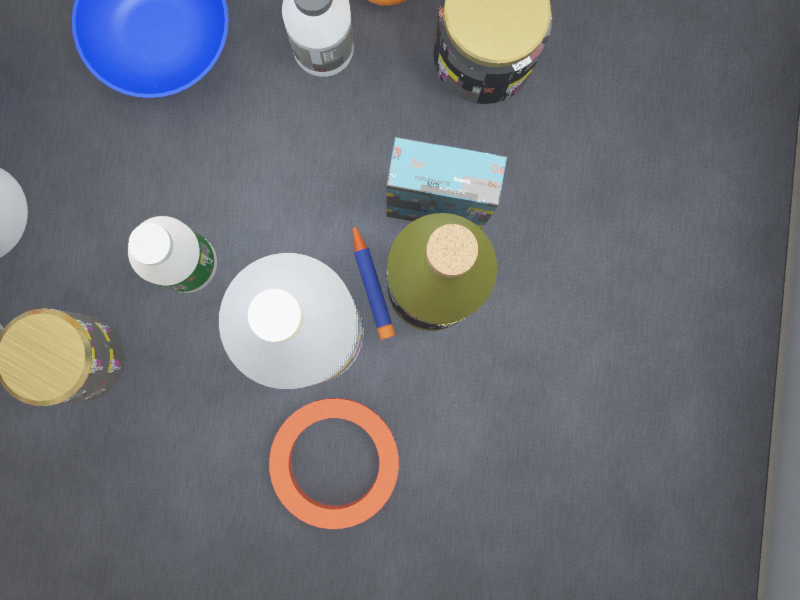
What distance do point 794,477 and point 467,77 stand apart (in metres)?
0.422

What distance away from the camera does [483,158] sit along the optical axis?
2.504 feet

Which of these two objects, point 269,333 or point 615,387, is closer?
point 269,333

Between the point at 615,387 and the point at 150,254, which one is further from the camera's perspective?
the point at 615,387

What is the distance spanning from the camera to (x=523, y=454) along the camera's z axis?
91.1 centimetres

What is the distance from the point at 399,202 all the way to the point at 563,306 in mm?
187

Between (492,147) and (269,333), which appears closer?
(269,333)

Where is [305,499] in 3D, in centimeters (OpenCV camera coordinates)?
(-7.9, 16.6, 88.3)

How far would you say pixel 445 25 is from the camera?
820mm

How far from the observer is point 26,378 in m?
0.801

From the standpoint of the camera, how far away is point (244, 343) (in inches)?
25.67

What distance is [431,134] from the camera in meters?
0.928

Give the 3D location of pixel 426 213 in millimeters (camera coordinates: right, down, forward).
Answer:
(22, -70, 862)

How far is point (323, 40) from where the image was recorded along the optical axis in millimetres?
832

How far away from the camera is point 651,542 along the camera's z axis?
2.979ft

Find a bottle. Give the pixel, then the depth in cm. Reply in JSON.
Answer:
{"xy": [440, 271], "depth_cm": 61.8}

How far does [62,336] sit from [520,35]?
417 mm

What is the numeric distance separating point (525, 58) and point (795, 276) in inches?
12.21
